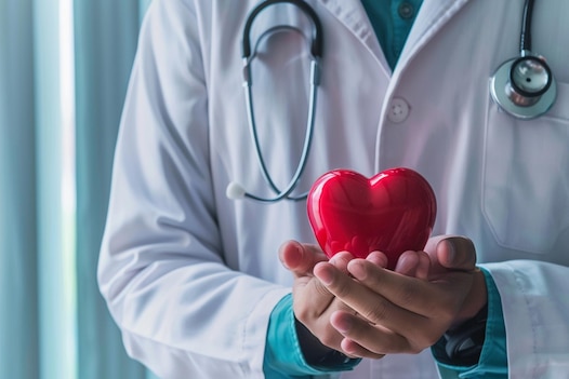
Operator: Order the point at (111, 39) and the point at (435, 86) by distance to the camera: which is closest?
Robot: point at (435, 86)
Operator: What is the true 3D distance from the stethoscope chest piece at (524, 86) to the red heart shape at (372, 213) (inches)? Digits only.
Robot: 7.1
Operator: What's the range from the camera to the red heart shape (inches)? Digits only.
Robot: 27.4
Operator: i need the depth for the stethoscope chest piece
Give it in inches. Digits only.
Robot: 31.1
